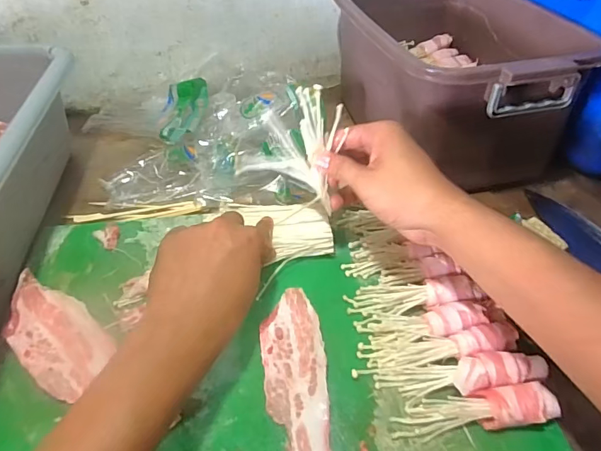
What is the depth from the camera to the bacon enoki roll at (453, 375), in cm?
35.5
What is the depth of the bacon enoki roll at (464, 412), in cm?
33.8
